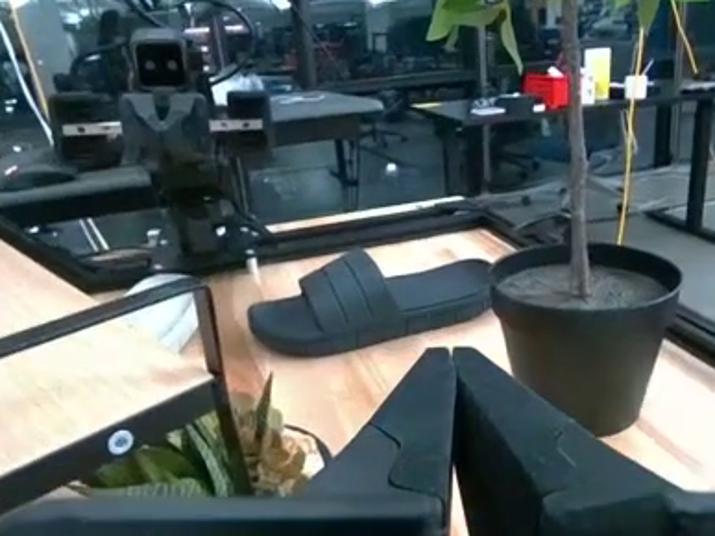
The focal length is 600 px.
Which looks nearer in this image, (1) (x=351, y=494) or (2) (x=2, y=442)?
(1) (x=351, y=494)

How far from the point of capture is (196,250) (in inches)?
29.94

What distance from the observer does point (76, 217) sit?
3.618 ft

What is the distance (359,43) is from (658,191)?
7.781 feet

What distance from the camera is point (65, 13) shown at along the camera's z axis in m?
3.511

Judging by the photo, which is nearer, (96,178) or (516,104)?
(96,178)

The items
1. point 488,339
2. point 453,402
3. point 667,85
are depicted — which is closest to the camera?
point 453,402

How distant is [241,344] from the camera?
57.4 centimetres

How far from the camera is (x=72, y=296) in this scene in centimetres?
32.1

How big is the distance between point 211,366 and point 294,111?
1046mm

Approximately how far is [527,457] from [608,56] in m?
3.119

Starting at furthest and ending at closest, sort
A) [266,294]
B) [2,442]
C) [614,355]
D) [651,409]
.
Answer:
[266,294]
[651,409]
[614,355]
[2,442]

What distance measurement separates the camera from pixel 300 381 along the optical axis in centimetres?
50.2

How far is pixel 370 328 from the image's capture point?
535mm

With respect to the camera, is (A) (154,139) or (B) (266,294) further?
(B) (266,294)

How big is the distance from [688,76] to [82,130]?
3363mm

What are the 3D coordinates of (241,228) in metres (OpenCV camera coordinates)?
(-0.150, -0.052, 0.796)

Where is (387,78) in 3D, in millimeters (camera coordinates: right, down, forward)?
(214, -1321, 4168)

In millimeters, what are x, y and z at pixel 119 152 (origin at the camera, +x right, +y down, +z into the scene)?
(-223, -109, 578)

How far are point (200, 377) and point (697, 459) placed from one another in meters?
0.316

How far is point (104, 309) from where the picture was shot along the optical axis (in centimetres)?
19.3

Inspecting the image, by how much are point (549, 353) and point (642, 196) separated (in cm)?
419.8

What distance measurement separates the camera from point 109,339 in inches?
8.91
